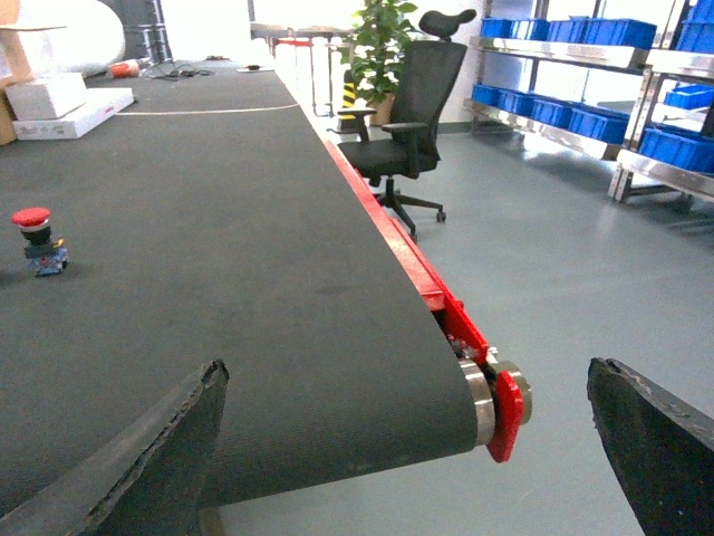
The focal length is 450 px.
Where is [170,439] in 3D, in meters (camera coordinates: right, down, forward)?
(-0.033, 0.027, 0.075)

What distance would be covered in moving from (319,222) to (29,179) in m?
0.618

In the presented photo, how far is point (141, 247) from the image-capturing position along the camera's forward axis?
633mm

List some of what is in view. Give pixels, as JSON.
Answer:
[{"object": "office chair", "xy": [416, 95]}]

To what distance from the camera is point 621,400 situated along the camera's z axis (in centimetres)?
8.7

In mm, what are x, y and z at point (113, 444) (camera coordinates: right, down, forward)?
(-41, 27, 73)

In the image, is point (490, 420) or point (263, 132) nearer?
point (490, 420)

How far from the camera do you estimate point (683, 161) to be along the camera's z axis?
2403 mm

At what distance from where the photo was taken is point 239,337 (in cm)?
46.1

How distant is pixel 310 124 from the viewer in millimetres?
1291

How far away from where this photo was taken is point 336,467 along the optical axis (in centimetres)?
38.4

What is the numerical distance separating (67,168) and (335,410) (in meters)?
0.891

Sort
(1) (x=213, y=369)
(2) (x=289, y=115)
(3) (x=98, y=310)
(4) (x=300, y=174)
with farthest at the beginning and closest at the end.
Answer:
(2) (x=289, y=115) > (4) (x=300, y=174) > (3) (x=98, y=310) > (1) (x=213, y=369)

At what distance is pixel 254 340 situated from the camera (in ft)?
1.503

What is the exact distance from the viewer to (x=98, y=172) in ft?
3.019

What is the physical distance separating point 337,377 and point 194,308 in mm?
197

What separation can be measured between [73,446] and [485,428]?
0.347 metres

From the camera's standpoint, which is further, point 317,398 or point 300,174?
point 300,174
